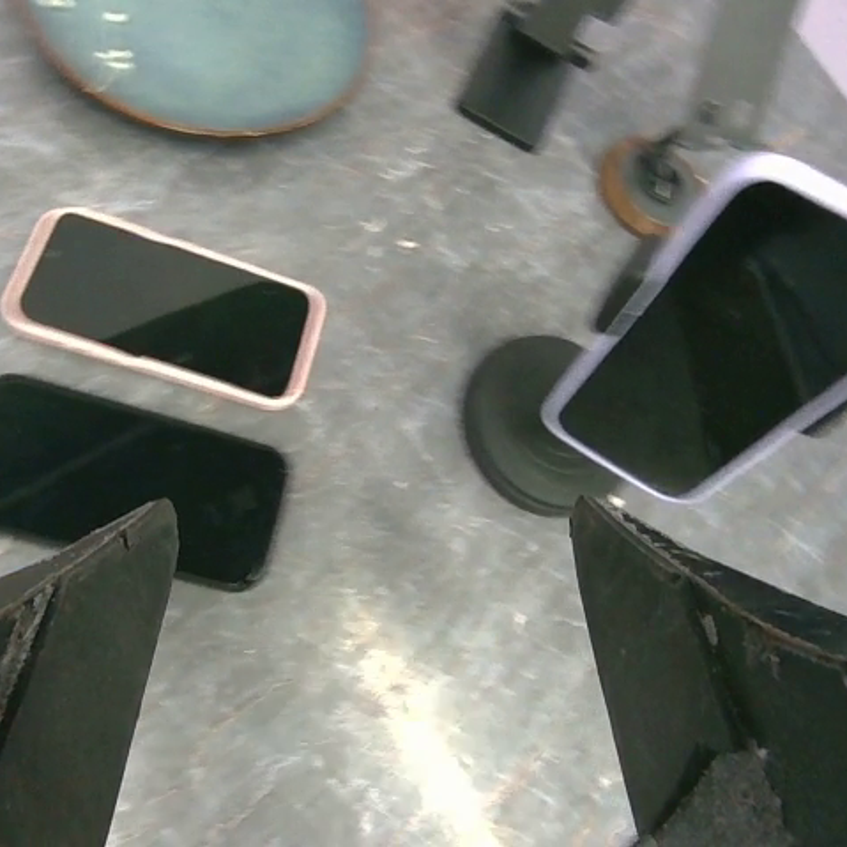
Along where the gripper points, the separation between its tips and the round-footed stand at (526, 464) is 15.1 cm.
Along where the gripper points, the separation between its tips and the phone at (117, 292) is 20.0 cm.
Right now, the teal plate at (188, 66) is 37.8 cm from the gripper tips.
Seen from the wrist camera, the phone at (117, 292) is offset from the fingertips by 13.4 cm to the left.
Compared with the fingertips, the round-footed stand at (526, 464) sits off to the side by 8.3 cm to the right.
